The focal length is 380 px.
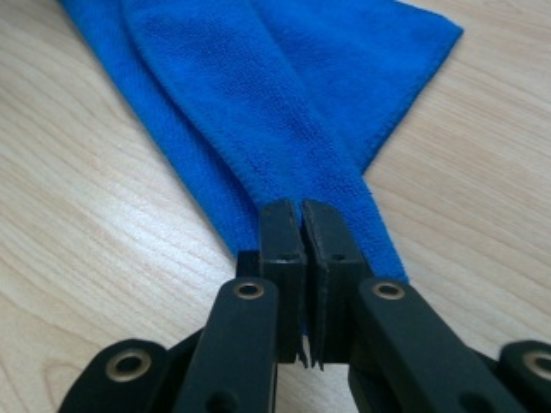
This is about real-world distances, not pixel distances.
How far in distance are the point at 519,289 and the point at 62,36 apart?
0.245 m

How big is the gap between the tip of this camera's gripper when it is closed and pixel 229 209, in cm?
3.0

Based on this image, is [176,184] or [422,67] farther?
[422,67]

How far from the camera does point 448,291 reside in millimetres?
132

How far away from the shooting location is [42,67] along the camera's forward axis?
0.187m

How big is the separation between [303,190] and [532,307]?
0.088 m

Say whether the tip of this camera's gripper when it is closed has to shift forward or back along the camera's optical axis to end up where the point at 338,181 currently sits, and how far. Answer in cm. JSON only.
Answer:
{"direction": "forward", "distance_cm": 2.2}

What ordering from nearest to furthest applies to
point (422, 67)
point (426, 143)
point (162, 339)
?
1. point (162, 339)
2. point (426, 143)
3. point (422, 67)

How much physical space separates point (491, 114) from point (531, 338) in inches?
4.01

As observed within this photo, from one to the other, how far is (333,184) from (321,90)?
0.210ft

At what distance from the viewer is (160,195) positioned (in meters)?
0.149

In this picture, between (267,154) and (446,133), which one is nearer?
(267,154)

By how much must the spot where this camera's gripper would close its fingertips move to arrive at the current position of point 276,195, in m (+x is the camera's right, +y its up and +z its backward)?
(-0.005, 0.010, -0.016)

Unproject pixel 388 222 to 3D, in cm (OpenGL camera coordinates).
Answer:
(4.3, -0.6, -14.3)

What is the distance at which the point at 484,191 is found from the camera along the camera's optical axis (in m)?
0.154

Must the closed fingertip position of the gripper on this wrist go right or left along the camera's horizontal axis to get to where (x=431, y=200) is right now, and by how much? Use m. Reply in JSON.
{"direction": "right", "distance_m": 0.057}

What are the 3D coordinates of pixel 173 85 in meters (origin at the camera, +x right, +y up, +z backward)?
(-0.047, 0.055, -0.169)

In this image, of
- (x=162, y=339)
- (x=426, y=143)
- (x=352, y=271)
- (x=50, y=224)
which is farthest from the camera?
(x=426, y=143)

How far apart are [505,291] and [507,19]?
0.547ft

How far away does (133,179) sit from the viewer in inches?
6.02

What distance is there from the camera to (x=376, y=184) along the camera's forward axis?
6.09 inches

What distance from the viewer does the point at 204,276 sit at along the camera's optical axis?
0.435 feet

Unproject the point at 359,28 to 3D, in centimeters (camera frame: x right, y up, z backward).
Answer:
(4.5, 9.7, -20.4)

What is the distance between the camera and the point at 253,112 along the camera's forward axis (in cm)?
16.3

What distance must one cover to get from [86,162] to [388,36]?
0.537ft

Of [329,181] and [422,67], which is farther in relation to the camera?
[422,67]

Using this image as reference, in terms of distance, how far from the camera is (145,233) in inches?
5.54
